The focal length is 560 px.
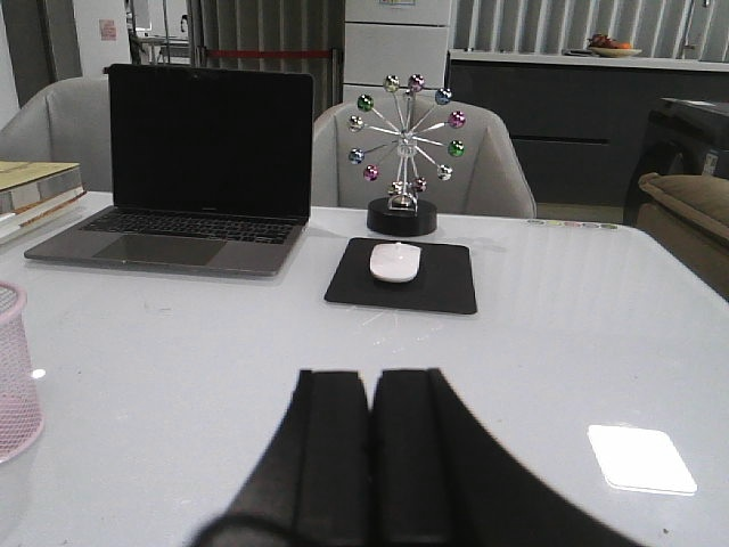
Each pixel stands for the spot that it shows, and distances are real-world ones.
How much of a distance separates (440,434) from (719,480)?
14.69 inches

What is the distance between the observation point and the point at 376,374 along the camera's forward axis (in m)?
0.47

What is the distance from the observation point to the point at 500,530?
72mm

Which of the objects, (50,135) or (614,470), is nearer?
(614,470)

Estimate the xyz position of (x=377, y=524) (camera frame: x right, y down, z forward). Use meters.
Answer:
(0.002, 0.037, 0.079)

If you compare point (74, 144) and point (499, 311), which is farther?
point (74, 144)

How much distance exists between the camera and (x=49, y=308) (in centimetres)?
56.1

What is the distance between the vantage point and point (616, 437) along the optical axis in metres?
0.41

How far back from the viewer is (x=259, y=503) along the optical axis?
0.08 metres

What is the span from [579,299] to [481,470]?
1.920ft

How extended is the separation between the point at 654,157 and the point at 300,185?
5.037 feet

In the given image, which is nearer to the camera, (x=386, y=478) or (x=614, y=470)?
(x=386, y=478)

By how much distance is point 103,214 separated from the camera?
803mm

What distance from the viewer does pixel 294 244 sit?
72.6 centimetres

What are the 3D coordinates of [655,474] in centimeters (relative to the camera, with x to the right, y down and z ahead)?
(19.5, 14.2, 37.5)

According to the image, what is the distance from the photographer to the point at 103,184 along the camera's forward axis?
1214mm

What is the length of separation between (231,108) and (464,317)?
1.498 feet

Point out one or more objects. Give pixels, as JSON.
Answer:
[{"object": "holder", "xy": [17, 374]}]
